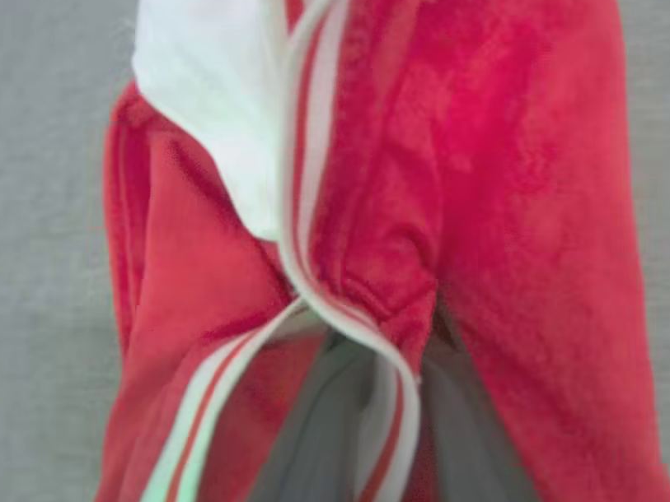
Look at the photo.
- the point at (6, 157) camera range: 167 mm.
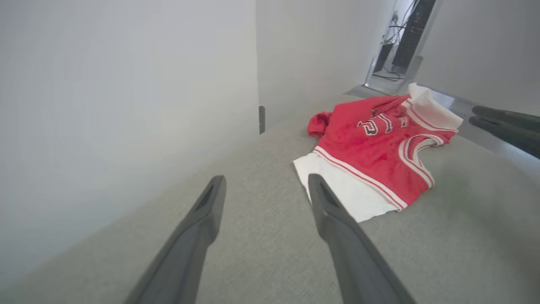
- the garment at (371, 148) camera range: 372 mm.
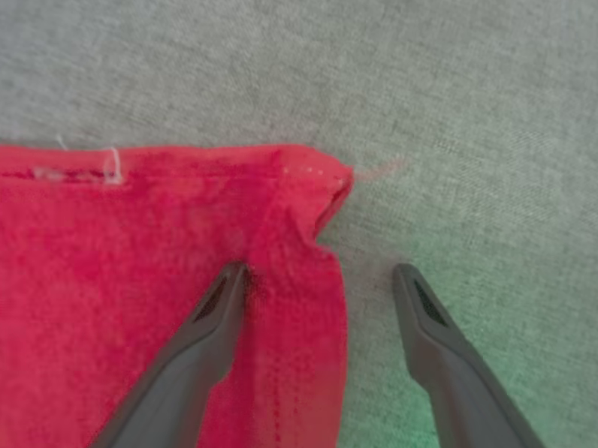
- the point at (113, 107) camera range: 125 mm.
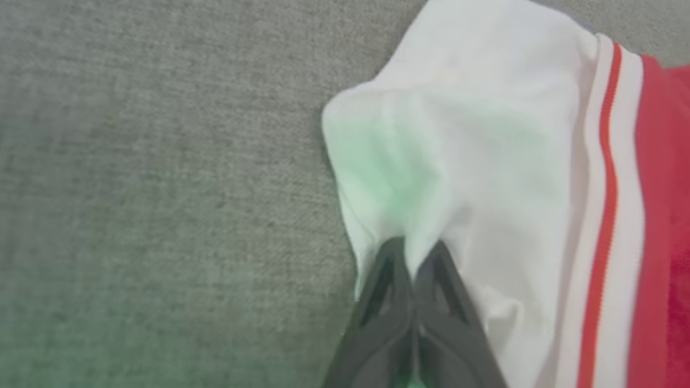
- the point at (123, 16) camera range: 109 mm.
